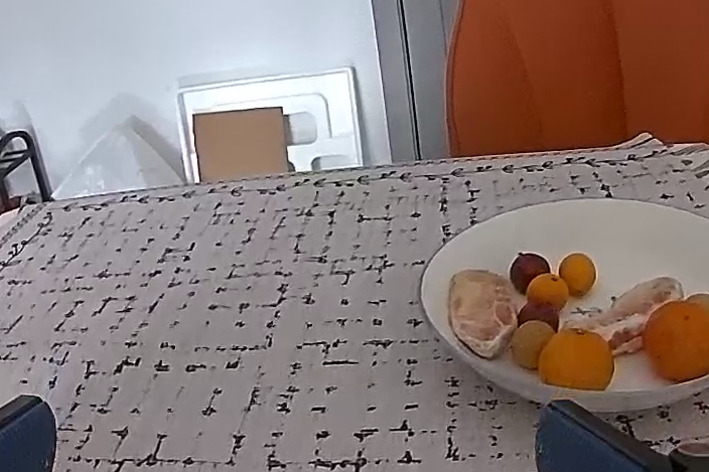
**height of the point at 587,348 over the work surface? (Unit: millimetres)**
36 mm.

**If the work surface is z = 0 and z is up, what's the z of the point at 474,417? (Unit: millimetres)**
0 mm.

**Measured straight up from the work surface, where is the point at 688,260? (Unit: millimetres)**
21 mm.

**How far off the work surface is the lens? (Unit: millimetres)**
251 mm.

